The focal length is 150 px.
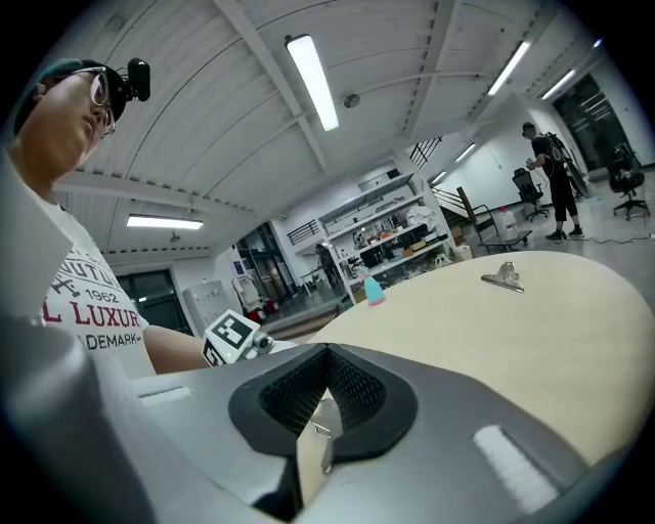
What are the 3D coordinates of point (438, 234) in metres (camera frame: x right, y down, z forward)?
(1.742, -0.419, 2.132)

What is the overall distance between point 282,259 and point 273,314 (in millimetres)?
1872

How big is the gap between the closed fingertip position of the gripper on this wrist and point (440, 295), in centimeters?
55.1

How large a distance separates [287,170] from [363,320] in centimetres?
273.3

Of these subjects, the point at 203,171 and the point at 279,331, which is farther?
the point at 279,331

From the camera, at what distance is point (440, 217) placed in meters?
2.085

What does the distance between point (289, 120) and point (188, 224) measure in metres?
2.023

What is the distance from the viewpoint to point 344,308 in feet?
10.175

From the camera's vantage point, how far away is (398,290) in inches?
29.39

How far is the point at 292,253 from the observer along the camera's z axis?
16.357 ft

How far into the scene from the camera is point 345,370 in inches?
3.06

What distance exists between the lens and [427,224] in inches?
85.14

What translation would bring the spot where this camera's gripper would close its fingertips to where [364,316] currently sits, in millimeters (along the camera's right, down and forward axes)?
(163, 186, 528)

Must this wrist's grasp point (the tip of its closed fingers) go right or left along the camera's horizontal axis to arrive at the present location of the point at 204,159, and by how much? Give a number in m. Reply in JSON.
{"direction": "left", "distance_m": 1.521}

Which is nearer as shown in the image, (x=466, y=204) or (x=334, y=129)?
(x=334, y=129)

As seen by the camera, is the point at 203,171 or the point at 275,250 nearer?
the point at 203,171

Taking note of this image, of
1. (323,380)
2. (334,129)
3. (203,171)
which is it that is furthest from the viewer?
(334,129)

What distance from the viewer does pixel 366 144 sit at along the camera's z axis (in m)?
2.511

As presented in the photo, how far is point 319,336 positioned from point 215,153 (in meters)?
2.265

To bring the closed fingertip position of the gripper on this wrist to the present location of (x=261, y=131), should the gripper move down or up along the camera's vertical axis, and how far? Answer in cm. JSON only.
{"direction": "up", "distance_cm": 162.9}

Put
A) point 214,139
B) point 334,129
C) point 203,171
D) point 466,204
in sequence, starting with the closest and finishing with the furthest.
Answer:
point 214,139 < point 203,171 < point 334,129 < point 466,204

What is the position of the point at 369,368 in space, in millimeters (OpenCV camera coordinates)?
(21, 54, 67)

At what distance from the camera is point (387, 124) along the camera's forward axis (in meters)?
2.075

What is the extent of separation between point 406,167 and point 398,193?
1.838 ft

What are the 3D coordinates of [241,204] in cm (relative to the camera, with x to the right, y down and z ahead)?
(-172.3, -112.8, 271.2)

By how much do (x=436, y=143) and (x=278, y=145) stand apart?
470.6 cm

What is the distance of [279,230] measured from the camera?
4.908 meters
